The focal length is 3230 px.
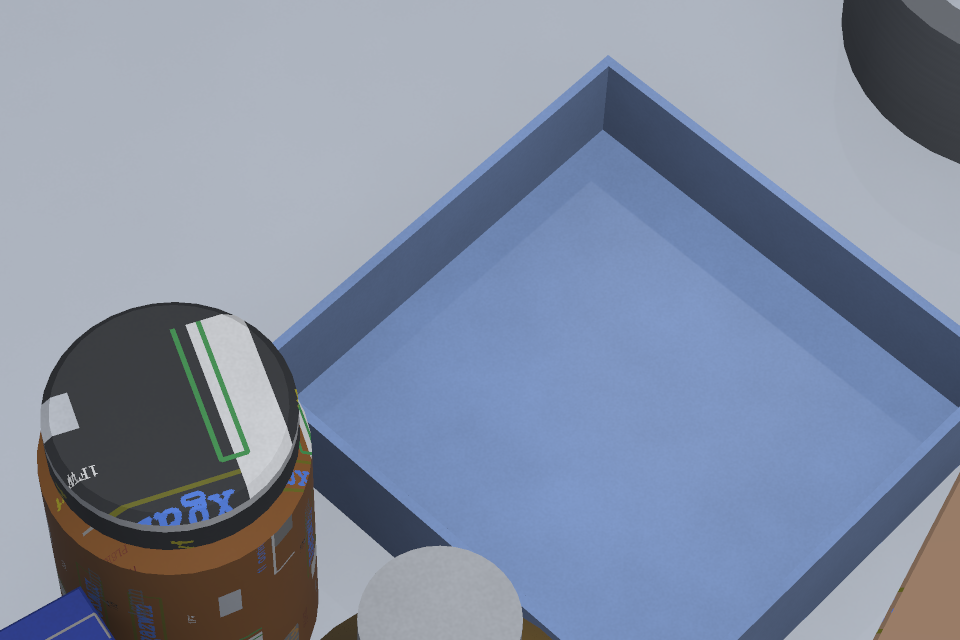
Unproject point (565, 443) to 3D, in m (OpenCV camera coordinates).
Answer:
(0.021, 0.031, 0.802)

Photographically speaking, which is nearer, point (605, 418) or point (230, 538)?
point (230, 538)

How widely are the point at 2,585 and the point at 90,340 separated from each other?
10.3 centimetres

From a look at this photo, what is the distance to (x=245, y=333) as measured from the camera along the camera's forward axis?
70.5 centimetres

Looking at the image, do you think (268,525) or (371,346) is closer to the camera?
(268,525)

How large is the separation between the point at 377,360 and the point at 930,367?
138 millimetres

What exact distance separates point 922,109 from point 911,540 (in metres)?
0.120

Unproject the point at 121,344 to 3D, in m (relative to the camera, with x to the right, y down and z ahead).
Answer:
(-0.078, 0.005, 0.703)

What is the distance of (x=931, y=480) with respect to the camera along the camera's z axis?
792mm

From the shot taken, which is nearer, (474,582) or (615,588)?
(474,582)

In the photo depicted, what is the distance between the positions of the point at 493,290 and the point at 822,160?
97mm

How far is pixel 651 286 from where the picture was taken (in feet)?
2.713

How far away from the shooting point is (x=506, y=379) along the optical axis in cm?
81.2

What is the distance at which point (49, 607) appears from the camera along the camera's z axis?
717mm

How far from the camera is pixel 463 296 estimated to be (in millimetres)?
824

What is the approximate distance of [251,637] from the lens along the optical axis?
0.734 metres

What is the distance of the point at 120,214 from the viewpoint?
83.8 centimetres
